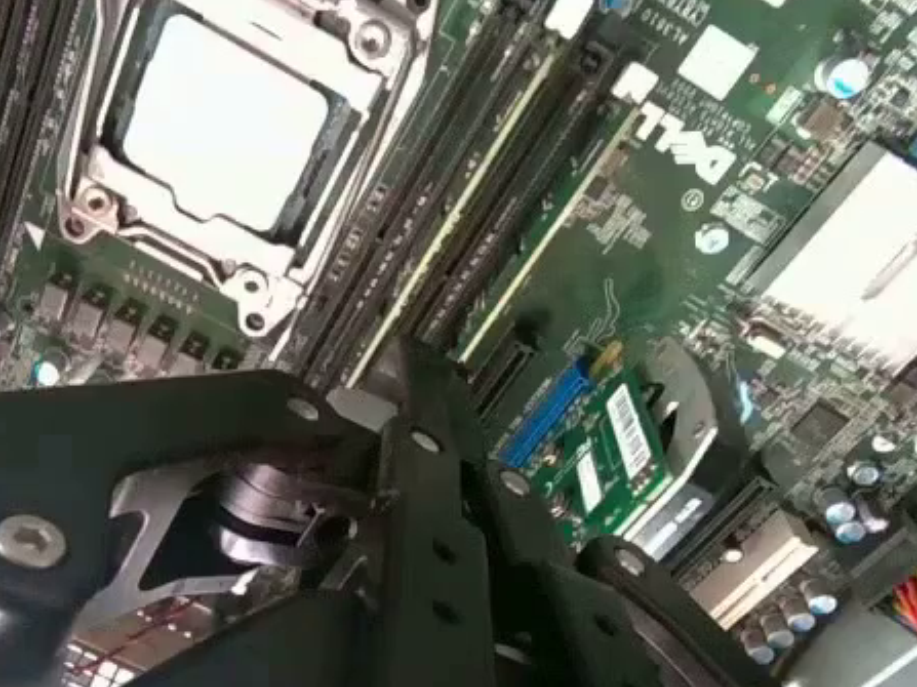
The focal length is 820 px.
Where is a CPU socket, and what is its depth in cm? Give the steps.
Location: (247, 97)
Endpoints: (77, 102), (378, 165)
Span in the image = sqrt((378 - 77)^2 + (165 - 102)^2) = 308 px
Physical span: about 7.8 cm
Depth = focal length * physical span / span in the image = 820 * 7.8 / 308 = 20.8 cm
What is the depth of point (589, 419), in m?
0.209
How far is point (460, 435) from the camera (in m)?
0.140
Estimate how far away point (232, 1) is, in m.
0.186
